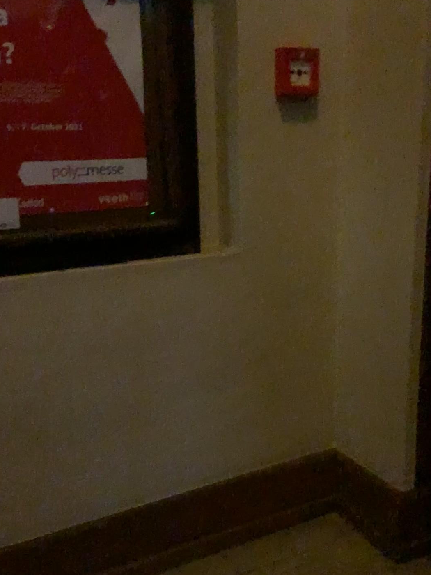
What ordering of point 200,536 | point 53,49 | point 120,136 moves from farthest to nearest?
point 200,536 > point 120,136 > point 53,49

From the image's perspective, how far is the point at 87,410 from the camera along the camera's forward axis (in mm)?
1858

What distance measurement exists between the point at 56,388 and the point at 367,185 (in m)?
1.13

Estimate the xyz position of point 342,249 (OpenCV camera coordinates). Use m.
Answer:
(0.42, -0.12, 2.13)

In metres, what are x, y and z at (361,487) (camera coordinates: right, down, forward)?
(0.49, 0.68, 2.21)

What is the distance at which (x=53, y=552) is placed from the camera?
1859 millimetres

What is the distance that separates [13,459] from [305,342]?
3.24 ft

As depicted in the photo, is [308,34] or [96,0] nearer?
[96,0]

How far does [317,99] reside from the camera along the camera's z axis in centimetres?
201

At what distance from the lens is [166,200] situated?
6.12 ft

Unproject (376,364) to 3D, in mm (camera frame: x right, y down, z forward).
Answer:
(519, 247, 2100)

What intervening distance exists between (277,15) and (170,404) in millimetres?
1190

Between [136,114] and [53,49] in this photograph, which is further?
[136,114]

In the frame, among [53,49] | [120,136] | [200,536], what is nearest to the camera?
[53,49]

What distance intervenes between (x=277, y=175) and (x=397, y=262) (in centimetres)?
45

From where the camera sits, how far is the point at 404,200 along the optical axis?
6.14 feet

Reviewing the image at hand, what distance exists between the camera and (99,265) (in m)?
1.81

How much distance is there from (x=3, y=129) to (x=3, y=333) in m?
0.54

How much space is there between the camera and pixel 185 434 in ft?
6.67

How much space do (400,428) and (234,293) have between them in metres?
0.66

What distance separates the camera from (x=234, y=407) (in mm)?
2099

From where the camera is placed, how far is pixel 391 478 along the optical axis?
6.82 ft
